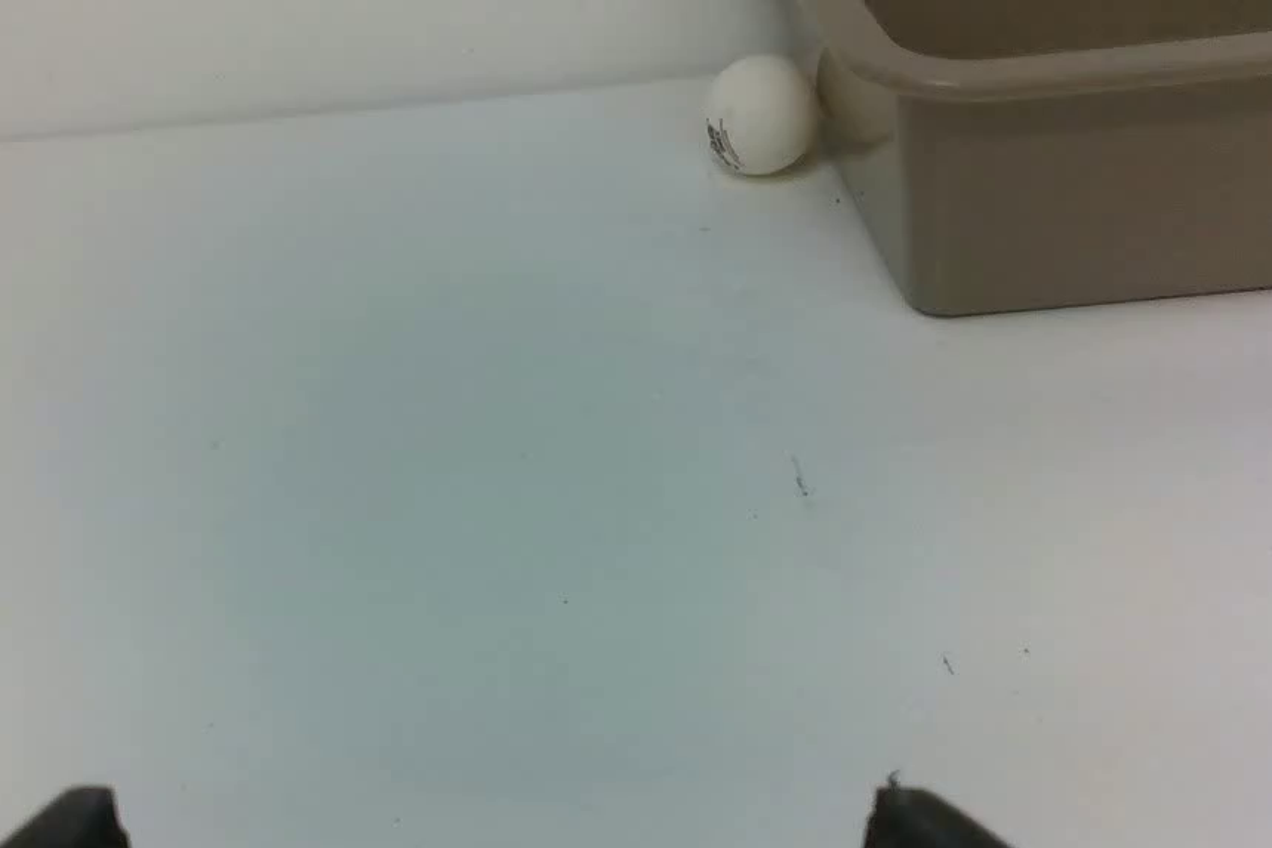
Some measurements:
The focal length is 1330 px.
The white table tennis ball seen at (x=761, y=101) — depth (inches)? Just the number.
18.4
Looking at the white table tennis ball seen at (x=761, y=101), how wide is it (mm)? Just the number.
37
